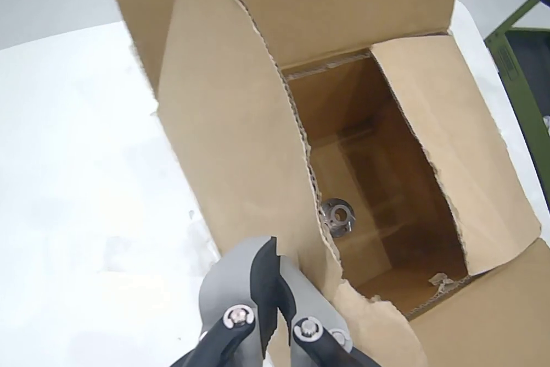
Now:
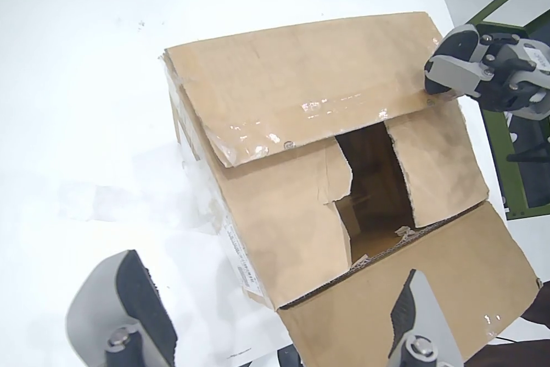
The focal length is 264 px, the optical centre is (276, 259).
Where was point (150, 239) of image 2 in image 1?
[162, 287]
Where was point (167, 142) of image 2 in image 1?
[178, 188]
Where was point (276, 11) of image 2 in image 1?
hidden
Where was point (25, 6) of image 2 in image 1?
[39, 63]
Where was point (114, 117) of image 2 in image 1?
[126, 167]
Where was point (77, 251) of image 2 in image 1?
[89, 304]
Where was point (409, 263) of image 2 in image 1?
[447, 323]
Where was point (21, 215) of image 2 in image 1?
[37, 269]
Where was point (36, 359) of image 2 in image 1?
out of view
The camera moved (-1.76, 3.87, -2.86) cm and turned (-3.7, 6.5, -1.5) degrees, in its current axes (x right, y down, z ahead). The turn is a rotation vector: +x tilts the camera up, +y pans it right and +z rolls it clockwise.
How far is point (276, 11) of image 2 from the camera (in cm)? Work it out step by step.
In image 1: hidden, so can't triangulate
Depth by eye ≈ 40.1 cm
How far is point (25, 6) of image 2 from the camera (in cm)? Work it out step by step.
In image 1: (39, 63)
Lens distortion: too large to triangulate
Depth by eye ≈ 29.5 cm
